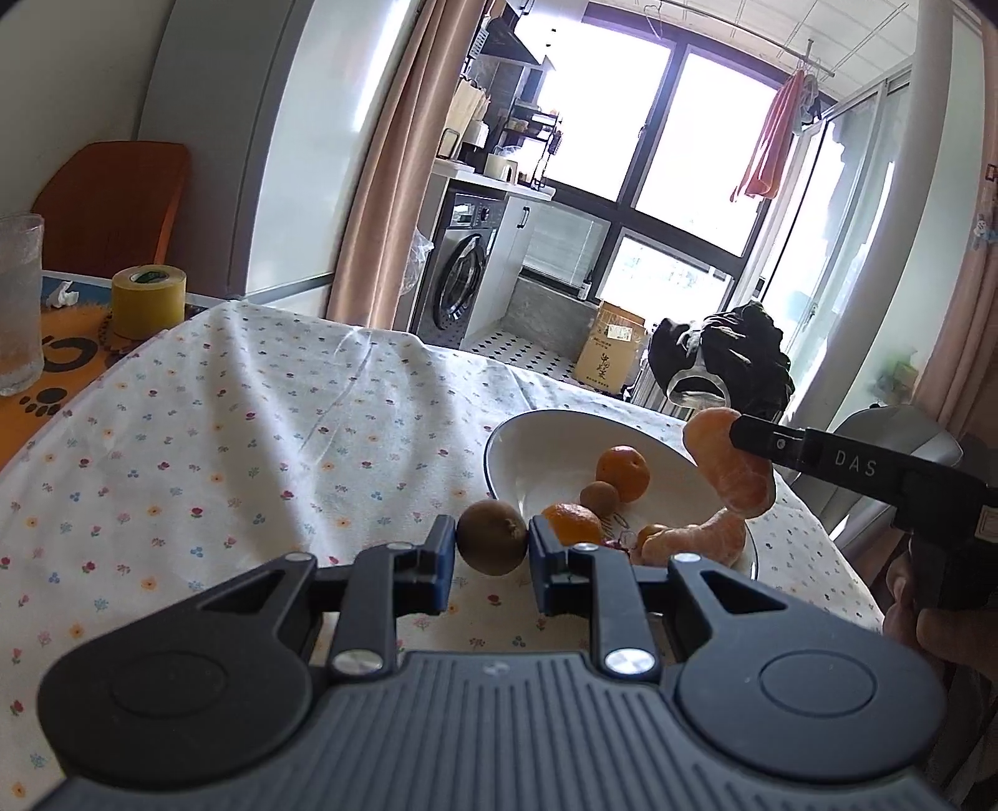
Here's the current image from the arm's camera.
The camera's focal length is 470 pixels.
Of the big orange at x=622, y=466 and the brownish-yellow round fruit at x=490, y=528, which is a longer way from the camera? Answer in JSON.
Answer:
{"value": "big orange"}
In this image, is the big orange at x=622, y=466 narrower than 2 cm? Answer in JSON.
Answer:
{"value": false}
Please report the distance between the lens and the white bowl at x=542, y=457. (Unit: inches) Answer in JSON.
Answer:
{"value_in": 13.2}
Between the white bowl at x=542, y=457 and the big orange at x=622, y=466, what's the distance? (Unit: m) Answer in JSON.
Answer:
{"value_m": 0.059}
